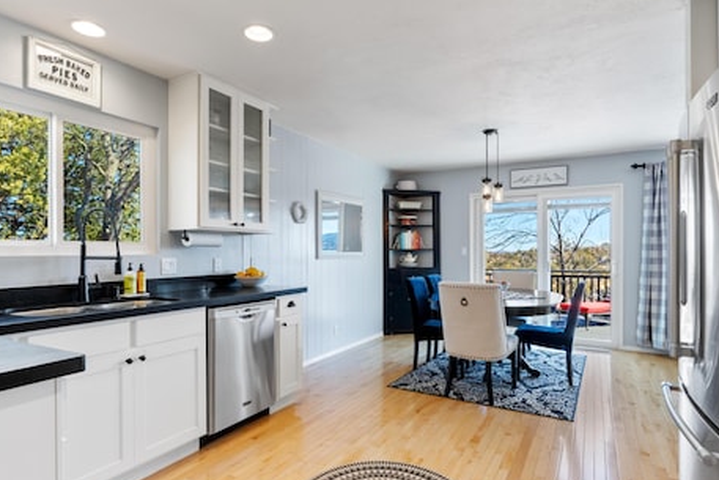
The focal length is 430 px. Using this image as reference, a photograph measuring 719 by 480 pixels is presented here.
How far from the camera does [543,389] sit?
3653 millimetres

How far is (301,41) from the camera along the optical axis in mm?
2462

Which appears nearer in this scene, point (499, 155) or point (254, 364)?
point (254, 364)

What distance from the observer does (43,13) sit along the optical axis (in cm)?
216

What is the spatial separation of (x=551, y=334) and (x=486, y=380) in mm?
776

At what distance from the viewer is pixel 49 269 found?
94.2 inches

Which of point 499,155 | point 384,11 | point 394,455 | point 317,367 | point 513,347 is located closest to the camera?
point 384,11

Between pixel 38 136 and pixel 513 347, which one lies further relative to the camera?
pixel 513 347

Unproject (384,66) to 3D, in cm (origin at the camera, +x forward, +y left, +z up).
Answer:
(279, -17, 114)

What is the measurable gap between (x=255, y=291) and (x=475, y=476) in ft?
5.93

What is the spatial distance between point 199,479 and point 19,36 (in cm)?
255

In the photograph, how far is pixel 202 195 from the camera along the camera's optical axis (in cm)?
291

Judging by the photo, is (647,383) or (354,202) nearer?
(647,383)

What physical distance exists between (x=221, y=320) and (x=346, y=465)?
1.14 metres

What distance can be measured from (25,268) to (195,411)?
48.0 inches

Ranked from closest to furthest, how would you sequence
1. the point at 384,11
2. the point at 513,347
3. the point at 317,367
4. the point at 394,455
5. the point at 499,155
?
the point at 384,11 → the point at 394,455 → the point at 513,347 → the point at 317,367 → the point at 499,155

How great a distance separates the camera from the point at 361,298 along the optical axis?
18.1 feet

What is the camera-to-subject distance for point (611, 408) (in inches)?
129

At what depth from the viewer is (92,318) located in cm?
200

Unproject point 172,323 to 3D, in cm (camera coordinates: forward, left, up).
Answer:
(241, 105, -47)

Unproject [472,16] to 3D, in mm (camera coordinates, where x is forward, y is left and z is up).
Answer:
(2165, -582, 1147)

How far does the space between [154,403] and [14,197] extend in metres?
1.37

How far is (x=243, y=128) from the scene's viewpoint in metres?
3.26
